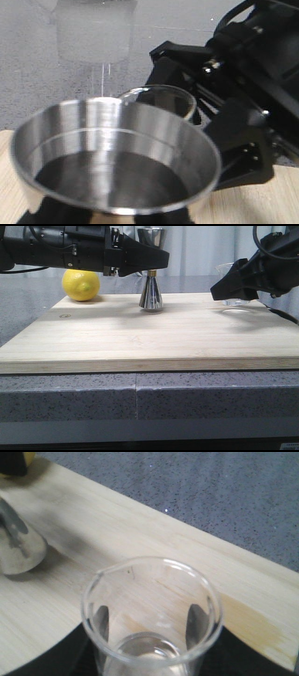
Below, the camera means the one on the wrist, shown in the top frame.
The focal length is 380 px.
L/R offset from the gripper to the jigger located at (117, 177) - 0.4 cm right
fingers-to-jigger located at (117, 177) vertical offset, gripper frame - 1.9 cm up
